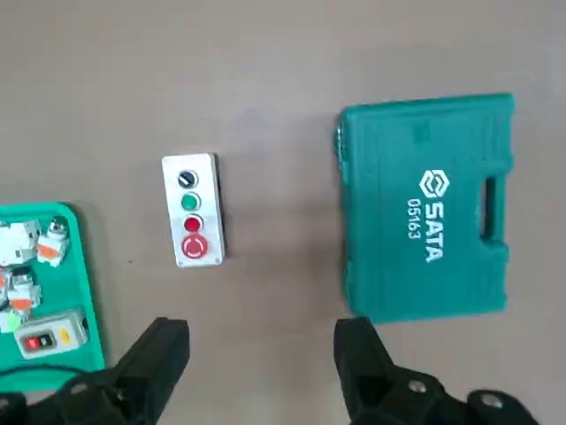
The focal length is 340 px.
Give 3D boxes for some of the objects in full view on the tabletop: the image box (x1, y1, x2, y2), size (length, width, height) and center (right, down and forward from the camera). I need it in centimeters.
1. green plastic tool case: [335, 94, 514, 323], [33.5, 25.9, 7.4], [22.1, -0.3, 55.0] cm

